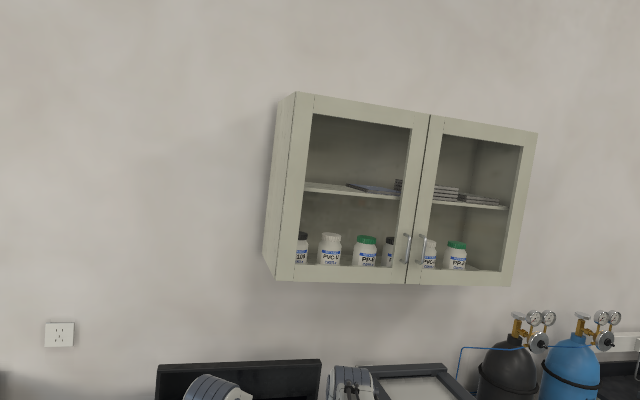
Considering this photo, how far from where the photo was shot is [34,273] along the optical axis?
127.2 cm

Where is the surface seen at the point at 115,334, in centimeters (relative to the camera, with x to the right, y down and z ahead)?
(-73.5, 48.3, 137.0)

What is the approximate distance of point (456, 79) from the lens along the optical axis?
1.607 meters

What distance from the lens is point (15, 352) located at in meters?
1.289

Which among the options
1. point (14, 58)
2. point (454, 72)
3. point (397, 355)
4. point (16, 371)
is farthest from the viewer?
point (397, 355)

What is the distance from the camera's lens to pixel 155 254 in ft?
4.494

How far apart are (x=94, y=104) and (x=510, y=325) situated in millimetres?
2017

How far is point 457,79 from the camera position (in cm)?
160.8

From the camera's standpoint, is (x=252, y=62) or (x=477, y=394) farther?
(x=477, y=394)

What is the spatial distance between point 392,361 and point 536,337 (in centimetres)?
60.1

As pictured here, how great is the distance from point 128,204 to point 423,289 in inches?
49.26

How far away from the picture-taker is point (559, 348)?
1.794m

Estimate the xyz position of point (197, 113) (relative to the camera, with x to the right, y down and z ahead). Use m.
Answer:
(-0.432, -0.305, 1.344)

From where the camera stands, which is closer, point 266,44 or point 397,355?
point 266,44

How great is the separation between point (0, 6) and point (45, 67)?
0.654ft

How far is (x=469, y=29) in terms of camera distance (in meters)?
1.591

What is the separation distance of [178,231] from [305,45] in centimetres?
82.7

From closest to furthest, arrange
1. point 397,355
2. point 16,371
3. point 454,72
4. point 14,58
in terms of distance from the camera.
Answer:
point 14,58 < point 16,371 < point 454,72 < point 397,355

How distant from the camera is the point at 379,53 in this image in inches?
58.96

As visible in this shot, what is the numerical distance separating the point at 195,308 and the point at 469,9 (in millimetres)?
1624

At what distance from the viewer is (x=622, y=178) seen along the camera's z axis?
1945 millimetres

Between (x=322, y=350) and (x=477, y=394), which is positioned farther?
(x=477, y=394)

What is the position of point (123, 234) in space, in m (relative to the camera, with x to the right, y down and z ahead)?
(-0.686, 0.120, 1.331)
